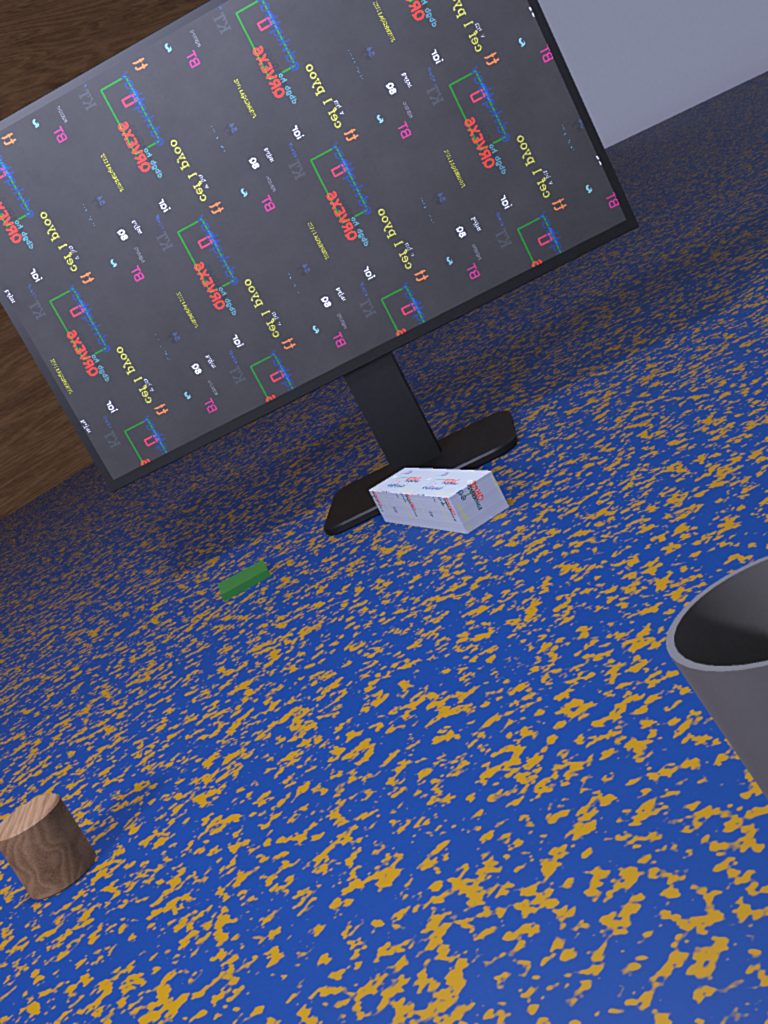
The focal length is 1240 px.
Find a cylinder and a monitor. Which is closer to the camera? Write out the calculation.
Cylinder: at (45, 846), depth ≈ 75.2 cm
Monitor: at (291, 218), depth ≈ 125.2 cm
Comparison: 75.2 < 125.2
Closer: cylinder
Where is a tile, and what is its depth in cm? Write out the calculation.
Location: (244, 580)
Opposite edges: (221, 593), (266, 567)
Apparent span = √((266 − 221)² + (593 − 567)²) = 52 px
True span ≈ 5.2 cm
Distance = focal length × true span ÷ apparent span = 1240 × 5.2 ÷ 52 = 124.0 cm
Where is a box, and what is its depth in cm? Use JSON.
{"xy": [440, 498], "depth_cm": 104.7}
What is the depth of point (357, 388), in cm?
130.6
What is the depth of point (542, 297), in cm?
211.3
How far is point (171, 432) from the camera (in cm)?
131.9
